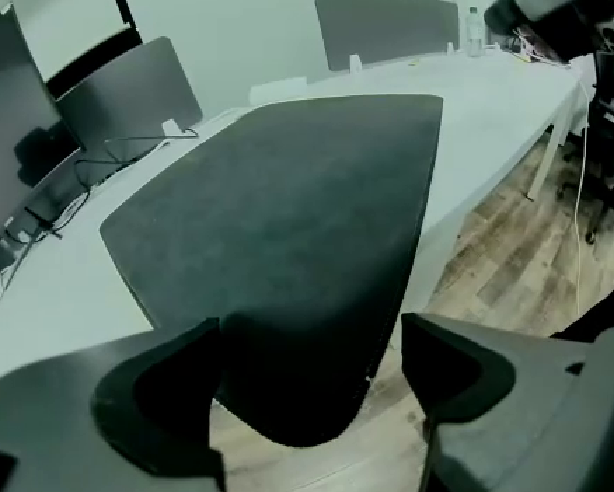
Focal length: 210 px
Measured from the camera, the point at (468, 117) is 20.7 centimeters away.
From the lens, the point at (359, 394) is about 9.1 centimeters away.
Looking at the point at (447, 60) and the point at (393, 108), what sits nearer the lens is the point at (393, 108).
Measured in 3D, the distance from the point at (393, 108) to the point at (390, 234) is 20.4 centimeters.
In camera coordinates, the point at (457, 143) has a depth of 17.4 centimeters.
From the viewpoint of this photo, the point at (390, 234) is 12.6 centimeters away.
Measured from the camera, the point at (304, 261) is 12.9 centimeters away.
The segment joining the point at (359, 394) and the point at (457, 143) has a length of 23.2 centimeters.
